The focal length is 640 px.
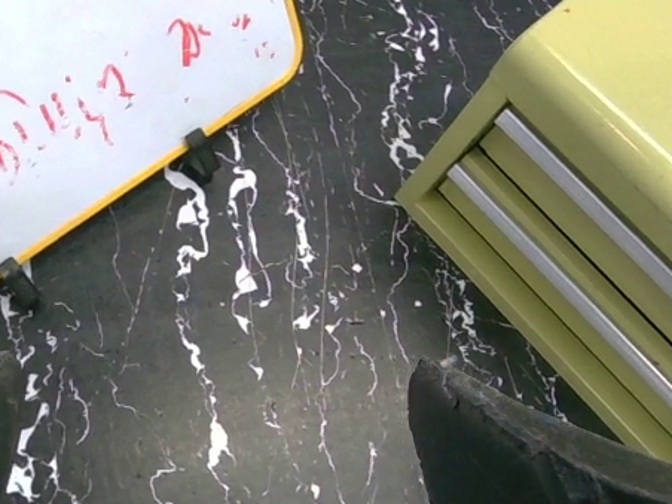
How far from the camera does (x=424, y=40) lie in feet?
1.801

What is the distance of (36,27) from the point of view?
337 mm

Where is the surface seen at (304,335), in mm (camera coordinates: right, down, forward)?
(-23, 56, 433)

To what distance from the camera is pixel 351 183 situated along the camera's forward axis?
1.589 ft

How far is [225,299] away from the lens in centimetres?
42.8

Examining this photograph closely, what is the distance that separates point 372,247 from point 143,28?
0.696 ft

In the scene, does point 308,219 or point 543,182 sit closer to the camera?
point 543,182

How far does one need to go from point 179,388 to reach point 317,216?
0.517 feet

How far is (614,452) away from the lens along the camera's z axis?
0.093 meters

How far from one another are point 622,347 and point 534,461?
13.67 inches

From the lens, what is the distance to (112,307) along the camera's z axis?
1.329ft

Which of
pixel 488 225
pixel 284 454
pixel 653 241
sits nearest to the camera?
pixel 653 241

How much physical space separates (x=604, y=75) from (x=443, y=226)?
0.164m

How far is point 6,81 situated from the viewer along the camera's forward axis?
33.5 cm

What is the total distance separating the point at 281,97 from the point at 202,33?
0.323 feet

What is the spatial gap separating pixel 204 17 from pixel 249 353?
218 mm

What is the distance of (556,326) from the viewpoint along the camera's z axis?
1.515 ft

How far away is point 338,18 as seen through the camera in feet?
1.758

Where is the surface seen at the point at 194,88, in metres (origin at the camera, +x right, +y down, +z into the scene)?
(-0.094, -0.108, 0.420)

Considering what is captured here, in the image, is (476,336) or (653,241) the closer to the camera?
(653,241)

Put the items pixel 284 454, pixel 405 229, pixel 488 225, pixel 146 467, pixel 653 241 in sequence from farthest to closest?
pixel 405 229, pixel 488 225, pixel 284 454, pixel 146 467, pixel 653 241

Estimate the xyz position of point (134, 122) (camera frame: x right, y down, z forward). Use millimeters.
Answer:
(-128, -83, 399)

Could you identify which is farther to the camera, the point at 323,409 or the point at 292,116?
the point at 292,116
